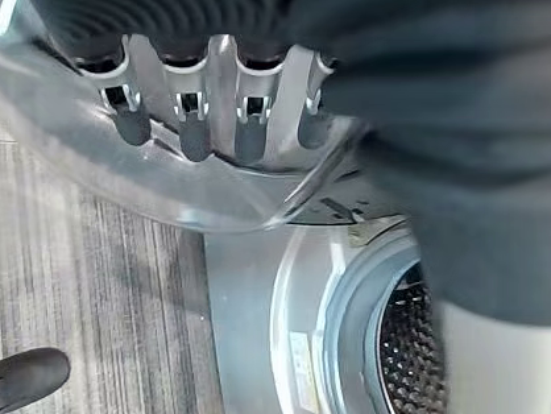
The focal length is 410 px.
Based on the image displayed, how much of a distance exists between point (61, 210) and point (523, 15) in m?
0.598

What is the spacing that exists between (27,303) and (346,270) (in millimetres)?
407

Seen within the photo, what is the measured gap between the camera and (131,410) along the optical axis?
1.826 feet

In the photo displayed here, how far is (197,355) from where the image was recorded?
0.622 m

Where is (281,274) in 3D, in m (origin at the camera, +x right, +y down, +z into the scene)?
(0.005, 0.080, 0.480)

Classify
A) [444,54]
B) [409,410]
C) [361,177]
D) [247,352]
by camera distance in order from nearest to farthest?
[444,54], [361,177], [409,410], [247,352]

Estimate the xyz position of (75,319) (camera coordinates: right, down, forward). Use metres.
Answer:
(-0.273, 0.155, 0.535)

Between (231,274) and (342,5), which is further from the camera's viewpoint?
(231,274)

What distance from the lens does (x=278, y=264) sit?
0.484 metres

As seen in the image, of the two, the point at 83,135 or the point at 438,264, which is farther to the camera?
the point at 83,135

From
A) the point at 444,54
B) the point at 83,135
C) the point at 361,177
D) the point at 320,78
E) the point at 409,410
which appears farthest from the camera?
the point at 409,410

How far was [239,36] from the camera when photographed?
85 millimetres

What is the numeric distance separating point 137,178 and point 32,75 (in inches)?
3.35

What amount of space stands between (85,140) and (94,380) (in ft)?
1.391

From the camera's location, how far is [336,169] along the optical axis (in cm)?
29.8

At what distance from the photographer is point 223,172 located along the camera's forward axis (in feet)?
0.916

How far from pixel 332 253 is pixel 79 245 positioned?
0.354m

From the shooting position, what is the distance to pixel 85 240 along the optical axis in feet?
1.828

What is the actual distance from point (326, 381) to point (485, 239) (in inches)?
17.22

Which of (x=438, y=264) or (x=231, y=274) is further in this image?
(x=231, y=274)

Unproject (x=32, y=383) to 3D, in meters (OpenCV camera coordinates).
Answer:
(-0.302, 0.220, 0.481)

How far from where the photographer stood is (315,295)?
0.456 metres

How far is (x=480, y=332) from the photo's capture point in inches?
2.58
